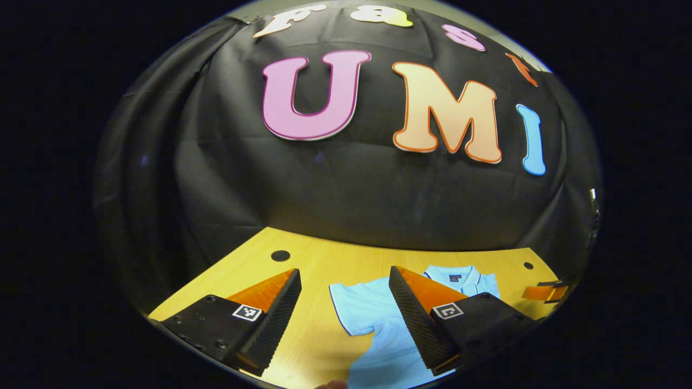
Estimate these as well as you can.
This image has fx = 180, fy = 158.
Tell me how far into the scene the surface at (287,226) sits, measured from the camera. (Unit: cm) Leave out the unit.
51.6
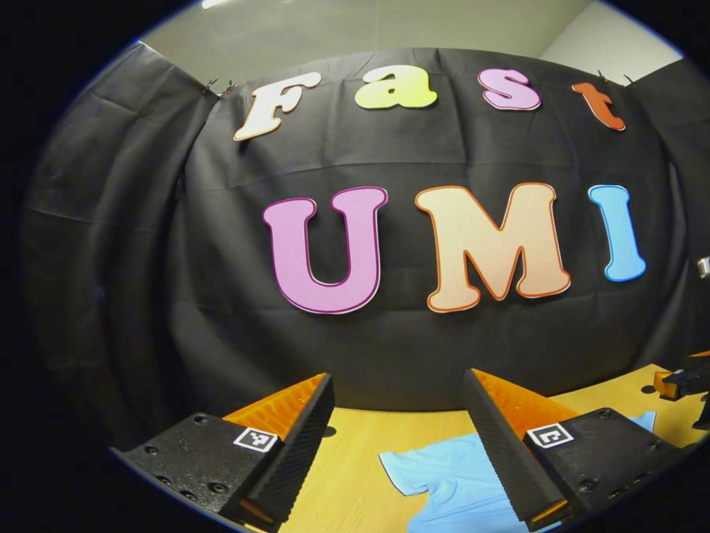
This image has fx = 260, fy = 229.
Tell me how far into the scene the surface at (294,391) sits, measured from the camera. (Unit: cm) Leave out the unit.
12.3
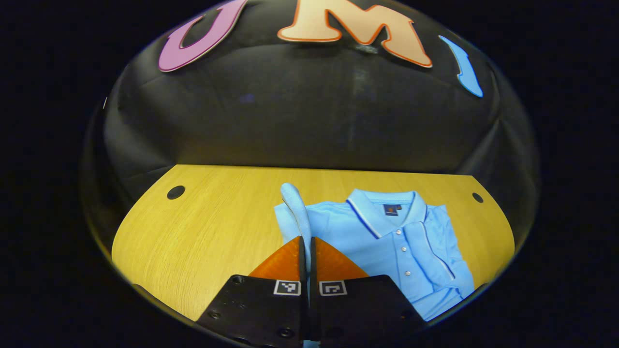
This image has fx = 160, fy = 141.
Tell me how far into the scene the surface at (262,243) sits, measured from the camera. (Unit: cm) Leave out the unit.
18.7
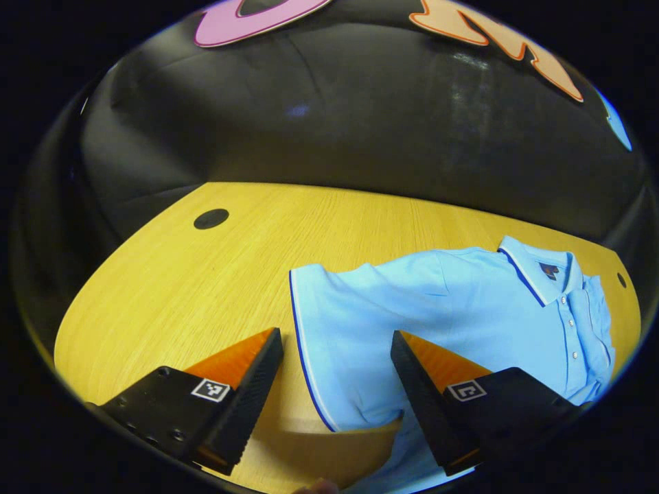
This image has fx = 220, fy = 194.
Tell me how far into the scene the surface at (400,94) sits, measured from the camera. (Unit: cm) Leave out the unit.
20.0
